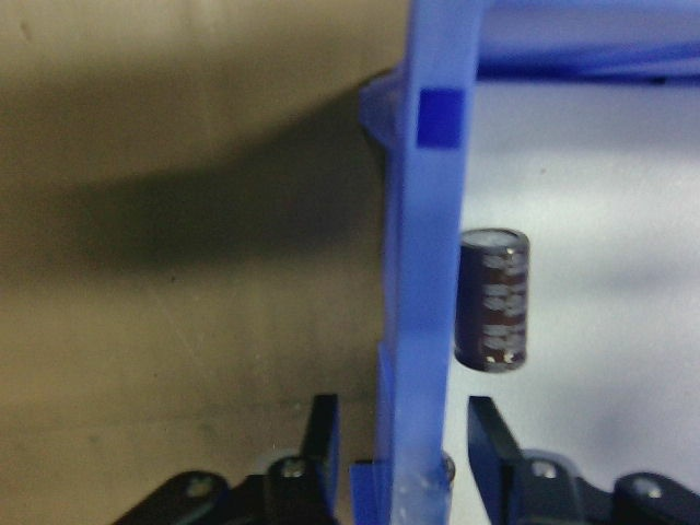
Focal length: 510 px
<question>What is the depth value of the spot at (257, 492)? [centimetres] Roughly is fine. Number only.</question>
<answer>11</answer>
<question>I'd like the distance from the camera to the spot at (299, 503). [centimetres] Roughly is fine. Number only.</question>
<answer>10</answer>
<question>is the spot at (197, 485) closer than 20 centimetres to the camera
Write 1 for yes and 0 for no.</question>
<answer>1</answer>
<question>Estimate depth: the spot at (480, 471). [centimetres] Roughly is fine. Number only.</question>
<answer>13</answer>
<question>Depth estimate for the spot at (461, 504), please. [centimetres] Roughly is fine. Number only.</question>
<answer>27</answer>
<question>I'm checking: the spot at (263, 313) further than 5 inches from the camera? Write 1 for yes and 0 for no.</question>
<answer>1</answer>
